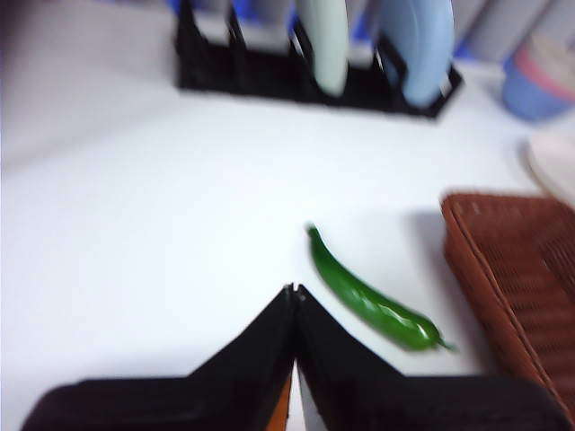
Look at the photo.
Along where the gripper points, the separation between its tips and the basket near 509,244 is 304 mm.
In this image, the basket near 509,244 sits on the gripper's right.
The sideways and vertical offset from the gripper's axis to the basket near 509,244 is 241 mm right and 119 mm down.
